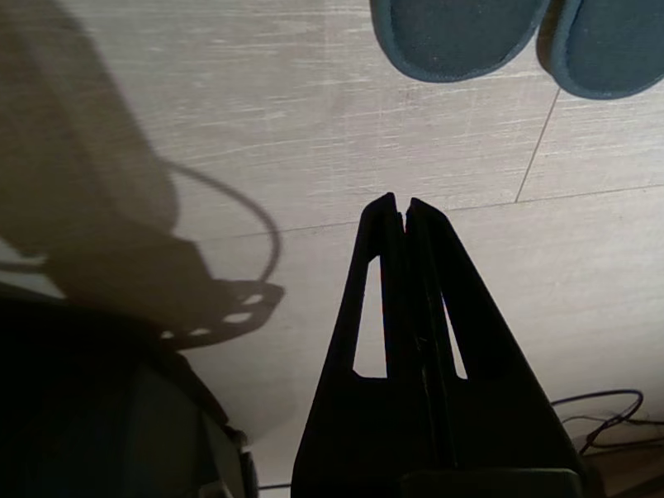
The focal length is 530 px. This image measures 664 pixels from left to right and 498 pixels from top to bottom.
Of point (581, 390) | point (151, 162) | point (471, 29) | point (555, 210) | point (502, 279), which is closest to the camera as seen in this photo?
point (471, 29)

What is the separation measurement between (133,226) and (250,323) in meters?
0.157

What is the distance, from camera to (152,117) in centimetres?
26.3

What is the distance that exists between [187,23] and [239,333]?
29.6 centimetres

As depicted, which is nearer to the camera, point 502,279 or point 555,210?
point 555,210

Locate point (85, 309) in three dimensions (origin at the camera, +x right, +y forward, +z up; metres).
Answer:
(-0.180, 0.400, -0.044)

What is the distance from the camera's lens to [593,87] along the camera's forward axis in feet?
0.884

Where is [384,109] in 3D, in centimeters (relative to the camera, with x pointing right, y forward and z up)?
(2.8, 27.9, 7.4)

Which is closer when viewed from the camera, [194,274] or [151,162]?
[151,162]

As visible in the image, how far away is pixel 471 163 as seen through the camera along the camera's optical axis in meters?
0.326

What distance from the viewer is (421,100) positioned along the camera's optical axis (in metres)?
0.277

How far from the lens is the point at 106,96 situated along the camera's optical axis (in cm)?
24.8

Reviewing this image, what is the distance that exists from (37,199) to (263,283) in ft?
0.535

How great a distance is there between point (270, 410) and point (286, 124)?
1.428ft

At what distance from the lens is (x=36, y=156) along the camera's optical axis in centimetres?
27.3

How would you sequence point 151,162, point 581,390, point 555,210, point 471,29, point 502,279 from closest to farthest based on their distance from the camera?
point 471,29 → point 151,162 → point 555,210 → point 502,279 → point 581,390

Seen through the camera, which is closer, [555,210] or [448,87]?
[448,87]

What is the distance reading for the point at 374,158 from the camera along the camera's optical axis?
12.17 inches

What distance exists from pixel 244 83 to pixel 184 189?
0.271 feet

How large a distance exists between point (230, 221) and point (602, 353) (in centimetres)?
51.9

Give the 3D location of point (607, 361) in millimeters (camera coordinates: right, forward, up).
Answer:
(351, 664, -143)

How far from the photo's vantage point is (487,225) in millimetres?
386

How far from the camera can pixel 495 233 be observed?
39.6 cm
